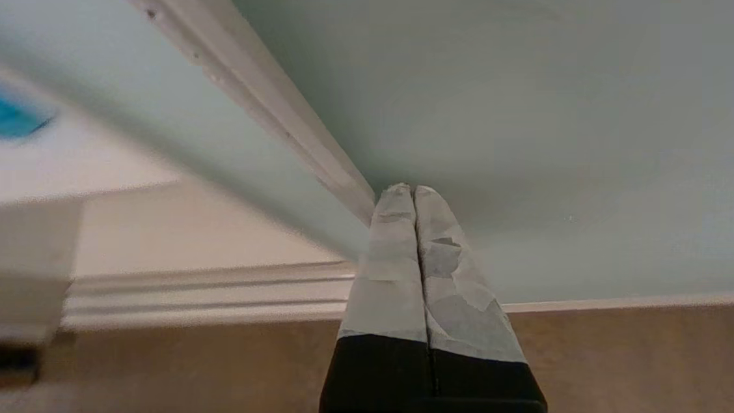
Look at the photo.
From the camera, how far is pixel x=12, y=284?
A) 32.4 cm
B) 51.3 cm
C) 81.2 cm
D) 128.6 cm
C
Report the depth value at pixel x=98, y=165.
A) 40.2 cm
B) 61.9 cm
A
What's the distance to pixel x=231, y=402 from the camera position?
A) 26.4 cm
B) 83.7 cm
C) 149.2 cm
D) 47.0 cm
B
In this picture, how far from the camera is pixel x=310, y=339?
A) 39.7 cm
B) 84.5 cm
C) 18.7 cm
B
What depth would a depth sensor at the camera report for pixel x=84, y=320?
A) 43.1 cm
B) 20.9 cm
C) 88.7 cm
C
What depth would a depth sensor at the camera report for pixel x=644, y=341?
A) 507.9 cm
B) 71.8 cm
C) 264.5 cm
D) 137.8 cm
B
